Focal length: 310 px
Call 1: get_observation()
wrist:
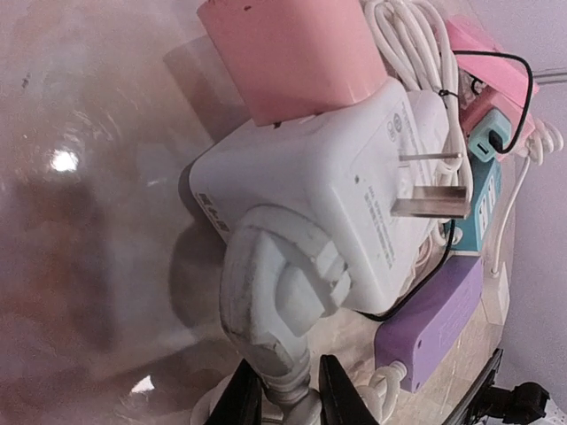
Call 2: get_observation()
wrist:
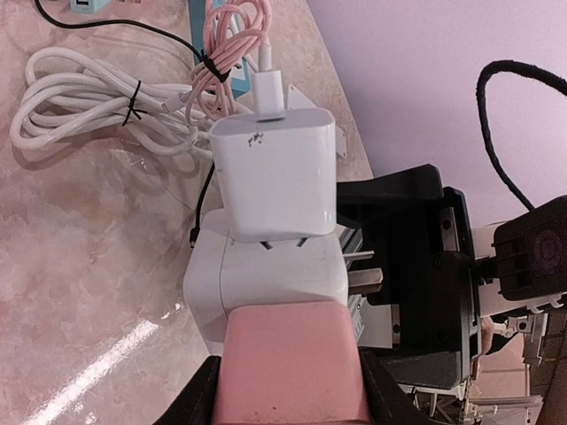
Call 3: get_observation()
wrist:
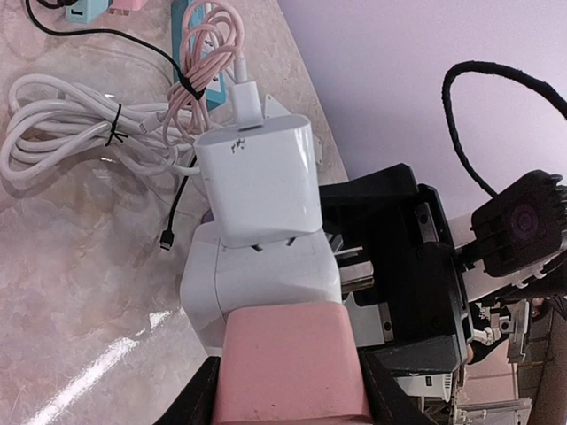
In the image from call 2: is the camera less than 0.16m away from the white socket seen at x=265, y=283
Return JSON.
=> {"answer": true}
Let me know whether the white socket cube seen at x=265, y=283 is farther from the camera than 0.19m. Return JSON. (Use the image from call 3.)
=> {"answer": false}
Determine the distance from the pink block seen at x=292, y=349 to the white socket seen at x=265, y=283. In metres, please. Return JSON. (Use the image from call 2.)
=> {"answer_m": 0.027}
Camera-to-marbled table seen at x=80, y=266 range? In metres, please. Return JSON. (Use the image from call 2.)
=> {"answer_m": 0.185}
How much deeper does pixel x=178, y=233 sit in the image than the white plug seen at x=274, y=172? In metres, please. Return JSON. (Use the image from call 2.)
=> {"answer_m": 0.159}
